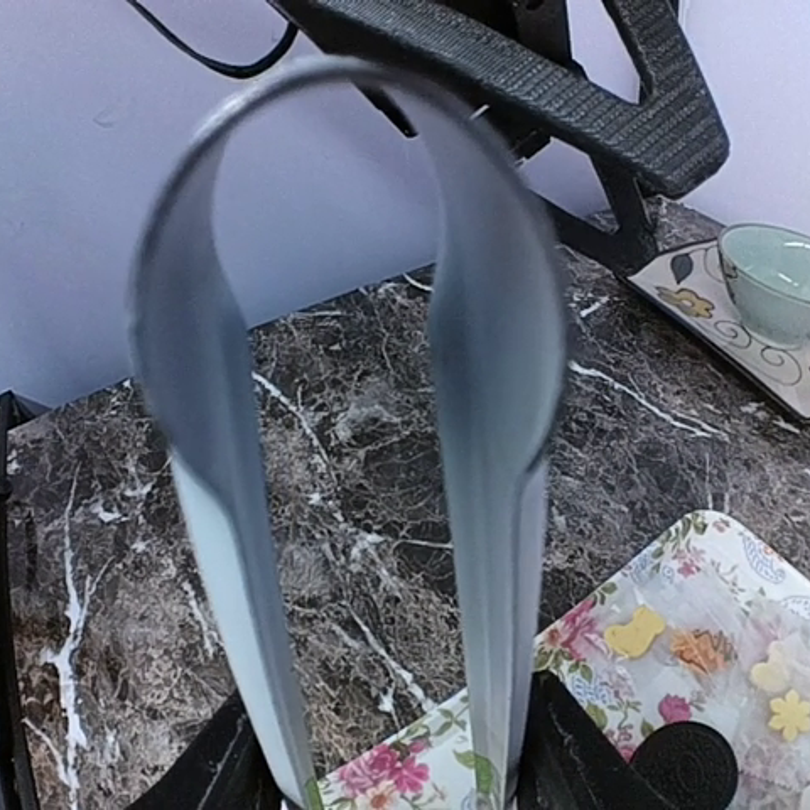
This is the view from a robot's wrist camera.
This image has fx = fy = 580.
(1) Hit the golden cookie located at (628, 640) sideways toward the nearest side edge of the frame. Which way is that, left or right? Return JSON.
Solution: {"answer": "right"}
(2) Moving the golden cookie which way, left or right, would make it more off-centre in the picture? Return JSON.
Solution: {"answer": "right"}
